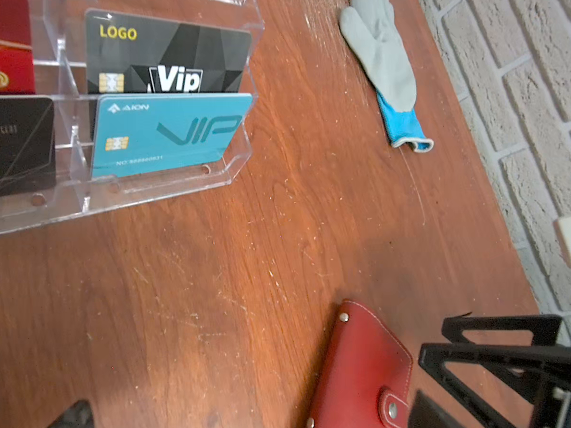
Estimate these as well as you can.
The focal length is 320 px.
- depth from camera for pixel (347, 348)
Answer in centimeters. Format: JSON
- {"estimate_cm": 22.9}
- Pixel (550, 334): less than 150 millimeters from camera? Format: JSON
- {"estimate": false}
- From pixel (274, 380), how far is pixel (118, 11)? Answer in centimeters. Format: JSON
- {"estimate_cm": 20.3}
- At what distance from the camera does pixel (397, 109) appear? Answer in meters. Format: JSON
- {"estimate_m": 0.422}
